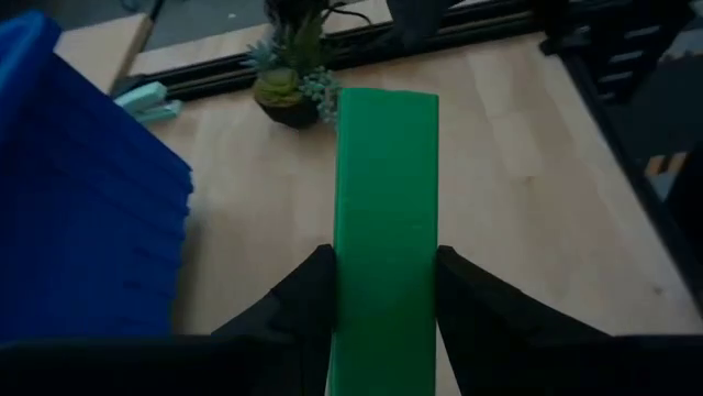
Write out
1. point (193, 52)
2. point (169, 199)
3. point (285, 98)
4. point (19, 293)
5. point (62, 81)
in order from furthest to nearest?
1. point (193, 52)
2. point (285, 98)
3. point (169, 199)
4. point (62, 81)
5. point (19, 293)

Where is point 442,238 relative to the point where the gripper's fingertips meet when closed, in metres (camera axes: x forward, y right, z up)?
(0.278, 0.086, -0.021)

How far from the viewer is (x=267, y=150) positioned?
1.676 feet

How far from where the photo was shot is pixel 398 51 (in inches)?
21.68

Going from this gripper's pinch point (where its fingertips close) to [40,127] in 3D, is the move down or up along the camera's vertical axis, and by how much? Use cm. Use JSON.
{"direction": "up", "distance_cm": 7.4}

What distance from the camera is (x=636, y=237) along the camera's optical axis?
347 millimetres

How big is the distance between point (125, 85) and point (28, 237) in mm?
517

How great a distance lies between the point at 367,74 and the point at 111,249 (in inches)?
16.41

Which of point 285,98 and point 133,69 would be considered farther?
point 133,69

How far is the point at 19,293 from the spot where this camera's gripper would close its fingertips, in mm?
253

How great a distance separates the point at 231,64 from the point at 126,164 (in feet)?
1.124

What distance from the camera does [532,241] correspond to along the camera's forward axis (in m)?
0.366

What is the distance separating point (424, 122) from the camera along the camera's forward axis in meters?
0.105

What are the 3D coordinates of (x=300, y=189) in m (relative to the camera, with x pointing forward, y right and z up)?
(0.461, -0.069, 0.015)

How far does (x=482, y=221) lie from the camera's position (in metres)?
0.389

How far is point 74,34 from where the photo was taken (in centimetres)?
83.0

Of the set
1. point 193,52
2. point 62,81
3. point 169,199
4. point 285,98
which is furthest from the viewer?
point 193,52

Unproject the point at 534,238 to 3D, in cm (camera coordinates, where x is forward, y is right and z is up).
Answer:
(36.8, 18.8, -3.8)

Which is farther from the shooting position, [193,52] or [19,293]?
[193,52]

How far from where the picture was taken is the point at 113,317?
0.284 m

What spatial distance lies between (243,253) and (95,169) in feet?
0.588

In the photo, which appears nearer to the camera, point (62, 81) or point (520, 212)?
point (62, 81)

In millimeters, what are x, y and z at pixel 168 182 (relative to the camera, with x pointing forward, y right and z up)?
(385, -202, 21)

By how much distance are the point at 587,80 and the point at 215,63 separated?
57.5 cm

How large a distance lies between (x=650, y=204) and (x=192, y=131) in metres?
0.611

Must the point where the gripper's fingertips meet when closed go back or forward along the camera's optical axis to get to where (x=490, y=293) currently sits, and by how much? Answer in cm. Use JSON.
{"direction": "back", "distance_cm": 3.5}

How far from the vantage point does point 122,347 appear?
0.034 metres
